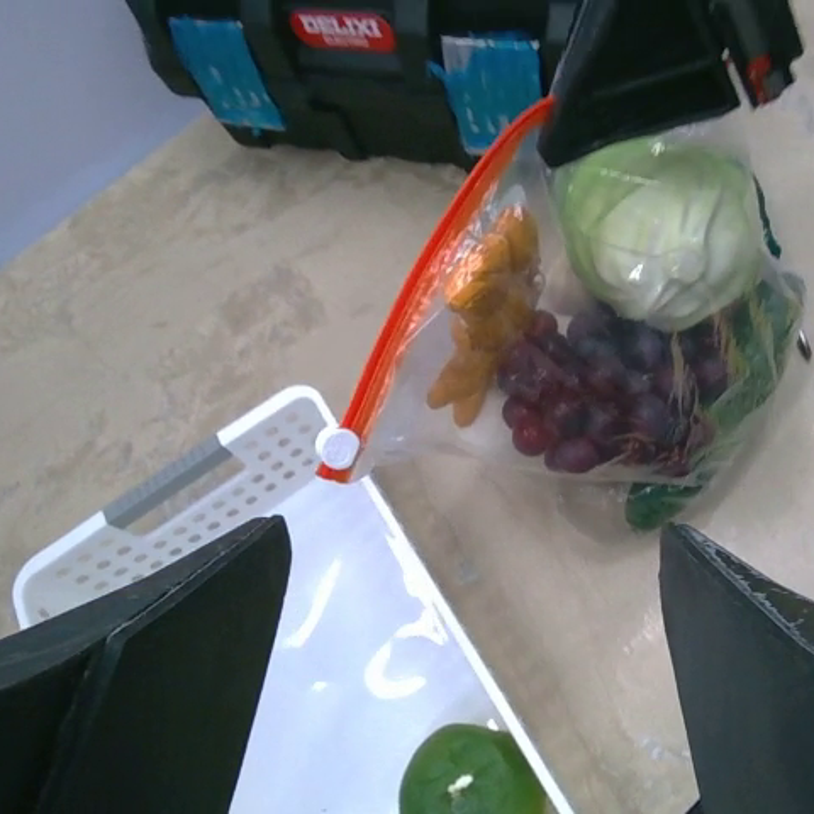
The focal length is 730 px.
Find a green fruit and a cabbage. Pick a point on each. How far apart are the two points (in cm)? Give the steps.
Green fruit: at (465, 775), depth ~ 35.1 cm
Cabbage: at (655, 199), depth ~ 31.3 cm
Difference across the image ~ 27.9 cm
Depth difference = 35.1 - 31.3 = 3.8 cm
Total distance = sqrt(difference across the image**2 + depth difference**2) = sqrt(27.9**2 + 3.8**2) = 28.2 cm
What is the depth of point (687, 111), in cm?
27.6
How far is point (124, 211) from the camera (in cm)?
66.5
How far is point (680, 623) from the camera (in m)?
0.126
